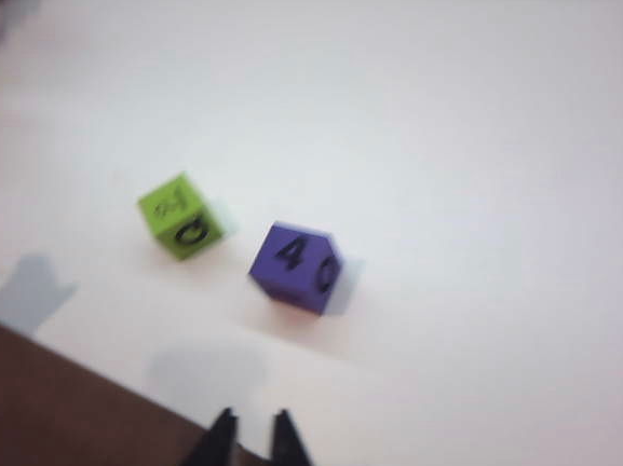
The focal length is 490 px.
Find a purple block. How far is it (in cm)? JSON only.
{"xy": [295, 266], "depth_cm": 36.1}
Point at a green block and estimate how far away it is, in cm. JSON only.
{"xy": [178, 217], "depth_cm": 42.0}
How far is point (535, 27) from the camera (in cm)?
49.6
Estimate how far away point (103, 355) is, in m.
0.438
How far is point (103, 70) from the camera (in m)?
0.680
